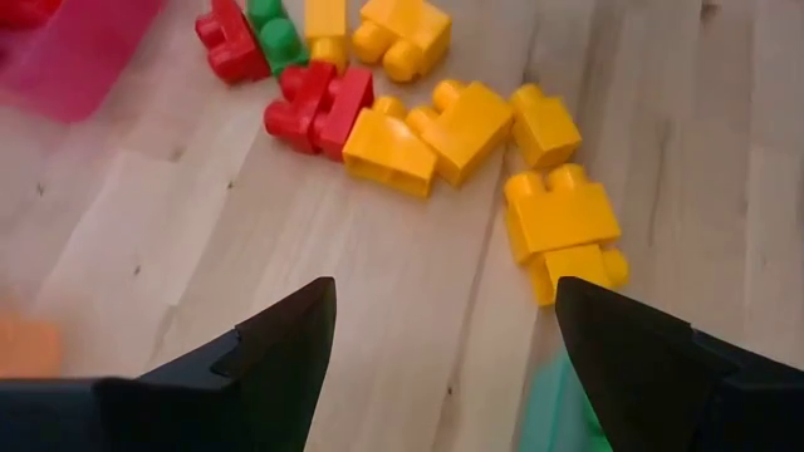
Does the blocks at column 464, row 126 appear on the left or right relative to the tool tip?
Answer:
I'm going with right.
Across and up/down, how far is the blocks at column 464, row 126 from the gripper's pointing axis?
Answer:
Move 3.0 cm right and 2.6 cm up.
